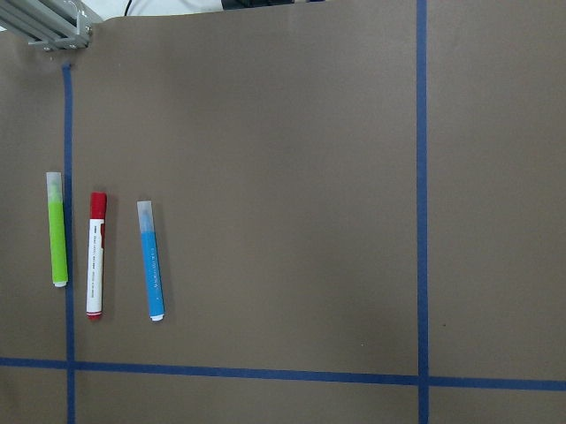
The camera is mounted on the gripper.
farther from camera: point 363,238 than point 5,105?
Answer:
No.
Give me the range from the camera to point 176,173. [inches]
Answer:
18.1
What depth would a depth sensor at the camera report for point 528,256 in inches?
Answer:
15.9
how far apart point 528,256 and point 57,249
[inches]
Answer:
20.0
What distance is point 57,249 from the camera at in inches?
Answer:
18.5
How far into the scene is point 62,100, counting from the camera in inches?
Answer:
19.0
